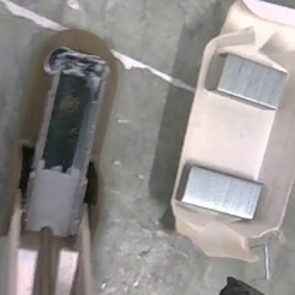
* **straight-line distance point [203, 71] to the open stapler at [52, 228]:** 2.8 inches
* **the open stapler at [52, 228] depth from viewpoint:** 6.9 inches
* **point [267, 54] depth (from camera):** 8.2 inches
* **point [107, 145] to point [271, 65] straight line:** 2.3 inches
